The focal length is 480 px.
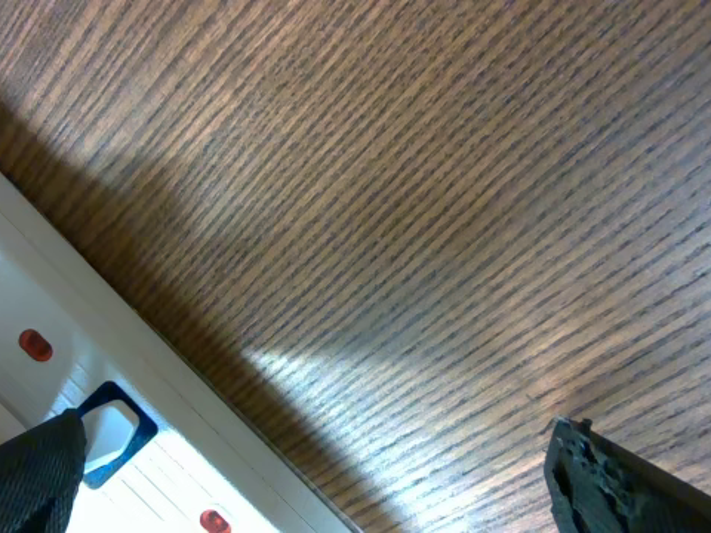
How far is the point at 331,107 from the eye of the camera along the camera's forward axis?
91 millimetres

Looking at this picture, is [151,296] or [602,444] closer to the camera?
[602,444]

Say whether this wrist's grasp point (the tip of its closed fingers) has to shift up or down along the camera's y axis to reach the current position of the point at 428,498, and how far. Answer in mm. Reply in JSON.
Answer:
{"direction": "down", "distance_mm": 20}

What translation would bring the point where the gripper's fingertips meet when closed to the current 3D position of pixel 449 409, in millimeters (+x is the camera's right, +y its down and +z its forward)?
(28, -4, 11)

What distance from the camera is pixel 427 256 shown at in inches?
3.80

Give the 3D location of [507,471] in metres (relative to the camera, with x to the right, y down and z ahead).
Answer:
(0.033, 0.045, 0.109)

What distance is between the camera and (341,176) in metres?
0.095

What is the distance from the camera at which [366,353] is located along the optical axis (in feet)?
0.344

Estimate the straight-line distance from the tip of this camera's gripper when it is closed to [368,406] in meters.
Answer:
0.018

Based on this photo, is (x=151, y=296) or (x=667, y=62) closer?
(x=667, y=62)

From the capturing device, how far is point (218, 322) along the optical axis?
0.108 meters

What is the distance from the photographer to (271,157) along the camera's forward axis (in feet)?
0.312

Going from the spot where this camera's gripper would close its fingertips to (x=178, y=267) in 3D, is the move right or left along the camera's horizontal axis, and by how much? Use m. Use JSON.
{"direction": "left", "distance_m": 0.032}

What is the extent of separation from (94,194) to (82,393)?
43 millimetres

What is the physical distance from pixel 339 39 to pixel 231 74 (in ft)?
0.072

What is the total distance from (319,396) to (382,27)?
77 mm

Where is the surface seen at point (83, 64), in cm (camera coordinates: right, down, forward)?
(-5.7, -4.2, 9.5)

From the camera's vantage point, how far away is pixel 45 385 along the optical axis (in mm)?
94

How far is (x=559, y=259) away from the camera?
0.306ft

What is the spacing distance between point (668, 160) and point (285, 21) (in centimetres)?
7.1

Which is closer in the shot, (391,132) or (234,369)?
(391,132)

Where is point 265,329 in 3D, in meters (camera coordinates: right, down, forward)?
(-0.020, 0.014, 0.107)

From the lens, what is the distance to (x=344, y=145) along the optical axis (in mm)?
92

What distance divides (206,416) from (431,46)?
0.292 ft

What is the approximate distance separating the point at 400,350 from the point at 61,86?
0.302 ft
